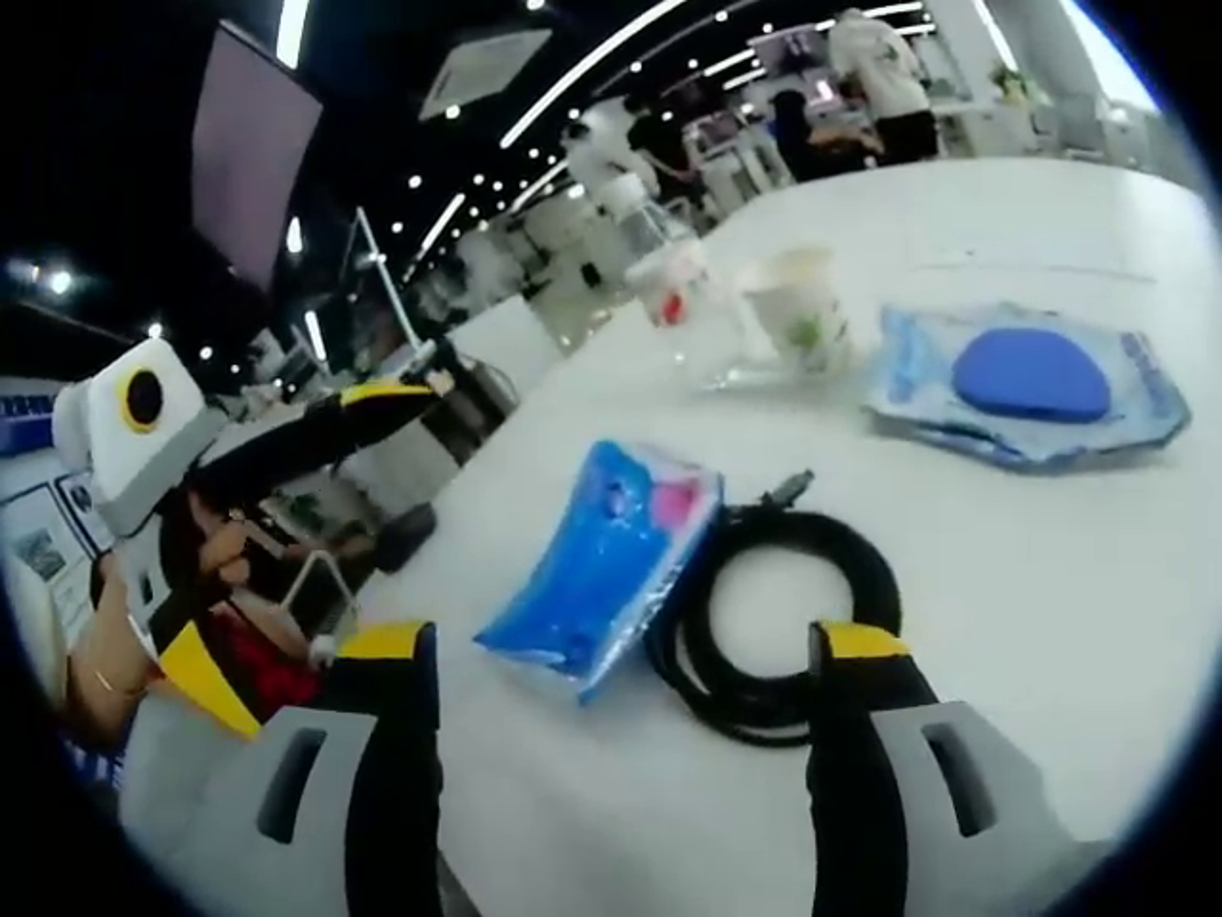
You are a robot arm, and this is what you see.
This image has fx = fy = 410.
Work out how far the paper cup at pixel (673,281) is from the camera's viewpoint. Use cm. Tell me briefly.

25.7 cm, roughly.

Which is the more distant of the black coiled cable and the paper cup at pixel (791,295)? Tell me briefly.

Looks like the paper cup.

